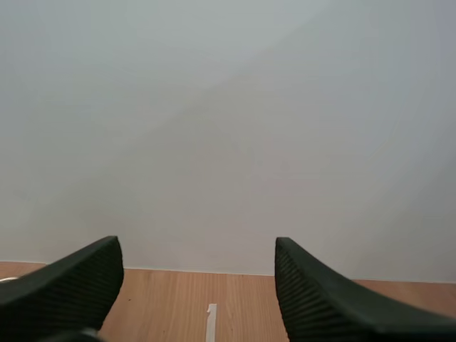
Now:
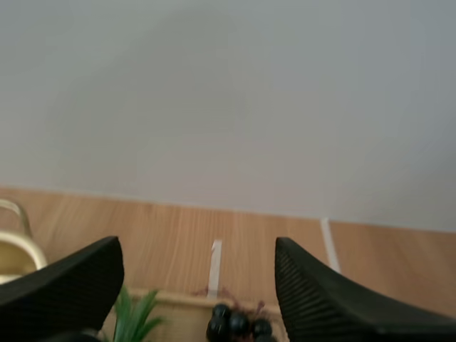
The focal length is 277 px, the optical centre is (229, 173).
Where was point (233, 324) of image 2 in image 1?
out of view
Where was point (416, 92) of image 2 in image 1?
[390, 135]
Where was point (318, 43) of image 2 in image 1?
[299, 96]
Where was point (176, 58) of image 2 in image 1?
[175, 111]
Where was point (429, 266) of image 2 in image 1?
[425, 297]
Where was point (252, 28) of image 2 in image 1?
[241, 85]
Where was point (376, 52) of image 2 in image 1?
[351, 102]
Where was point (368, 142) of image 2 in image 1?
[352, 179]
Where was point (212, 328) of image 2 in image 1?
out of view
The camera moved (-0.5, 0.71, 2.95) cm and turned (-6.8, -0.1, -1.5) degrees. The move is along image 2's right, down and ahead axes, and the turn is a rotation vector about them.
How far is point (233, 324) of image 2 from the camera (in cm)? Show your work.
Match in image 1: out of view, so can't triangulate
Depth ~ 32.3 cm
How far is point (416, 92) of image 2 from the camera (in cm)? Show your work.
Match in image 1: (390, 135)
Lens distortion: small
Without the rotation = (390, 135) rotated by (6.8, 0.1, 1.5) degrees = (396, 105)
Parallax in x = 396 - 416 = -20 px
Pixels from centre = 396 - 229 = 167 px
Depth = (focal length * move right - pixels from centre * move ahead) / parallax = (277 * (-0.5) - 167 * 2.95) / (-20) = (-138.5 - 492.65) / (-20) = -631.15 / (-20) = 31.6 cm
